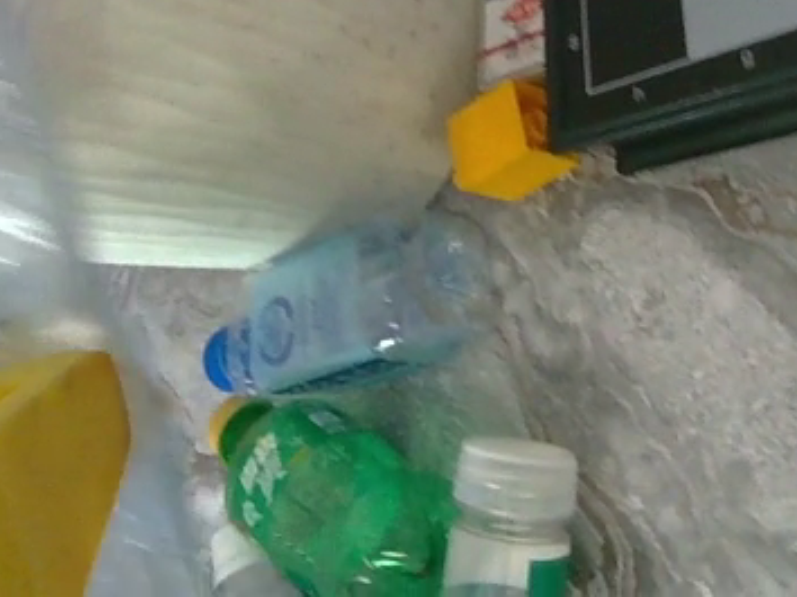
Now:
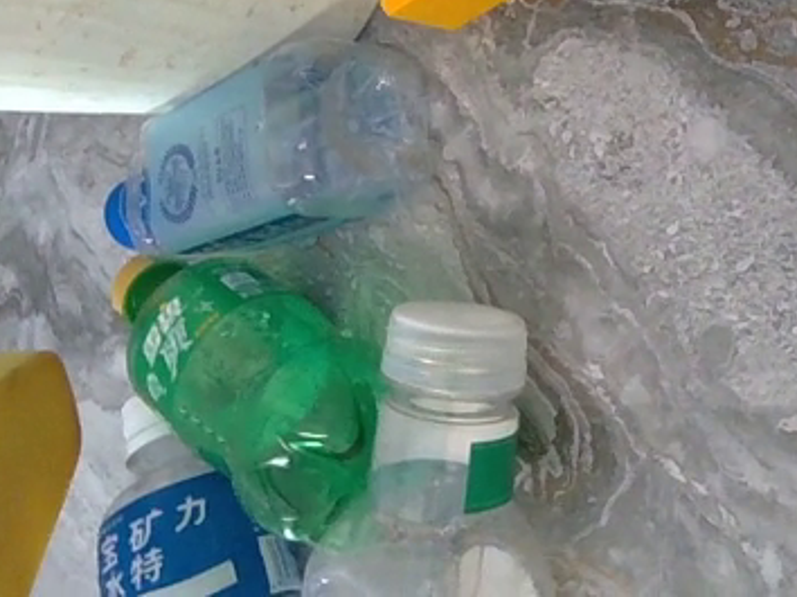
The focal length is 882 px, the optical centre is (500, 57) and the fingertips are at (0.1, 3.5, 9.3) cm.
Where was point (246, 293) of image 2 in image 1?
[332, 430]
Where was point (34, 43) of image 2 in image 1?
[173, 210]
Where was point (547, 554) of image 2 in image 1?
out of view
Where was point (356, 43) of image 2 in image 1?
[429, 211]
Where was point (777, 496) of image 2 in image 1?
out of view
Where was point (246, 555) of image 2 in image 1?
out of view
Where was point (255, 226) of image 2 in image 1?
[343, 369]
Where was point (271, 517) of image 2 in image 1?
out of view
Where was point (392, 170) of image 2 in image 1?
[461, 321]
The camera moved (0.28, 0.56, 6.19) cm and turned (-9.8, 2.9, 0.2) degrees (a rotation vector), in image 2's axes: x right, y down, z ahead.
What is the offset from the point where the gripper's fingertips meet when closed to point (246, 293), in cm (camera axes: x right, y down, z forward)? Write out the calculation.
In image 1: (332, 430)
Lens distortion: small
Corrected for the turn = (332, 430) rotated by (9.8, -2.9, -0.2) degrees = (297, 266)
Disparity in x = 297 − 246 = 51 px
Pixels from centre = 297 − 500 = -203 px
Depth = (focal length × move right − pixels from centre × move ahead) ÷ disparity = (882 × 0.28 − (-203) × 6.19) ÷ 51 = (246.96 − (-1256.57)) ÷ 51 = 1503.53 ÷ 51 = 29.5 cm
Right of the camera = (x − centre x) × depth ÷ focal length = (246 − 500) × 29.5 ÷ 882 = -8.5 cm
Down from the camera = (y − centre y) × depth ÷ focal length = (293 − 57) × 29.5 ÷ 882 = 7.9 cm
Offset = (right, down, depth) − fingertips = (-8.5, 7.9, 29.5) − (0.1, 3.5, 9.3) = (-8.6, 4.4, 20.2) cm
Between the fingers? no
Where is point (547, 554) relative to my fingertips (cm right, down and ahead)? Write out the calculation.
In image 1: out of view, so can't triangulate
Depth by eye ≈ 25.4 cm
Right of the camera ≈ 1.4 cm
Down from the camera ≈ 14.5 cm
Offset = (right, down, depth) − fingertips = (1.4, 14.5, 25.4) − (0.1, 3.5, 9.3) = (1.3, 11.0, 16.1) cm
Between the fingers? no
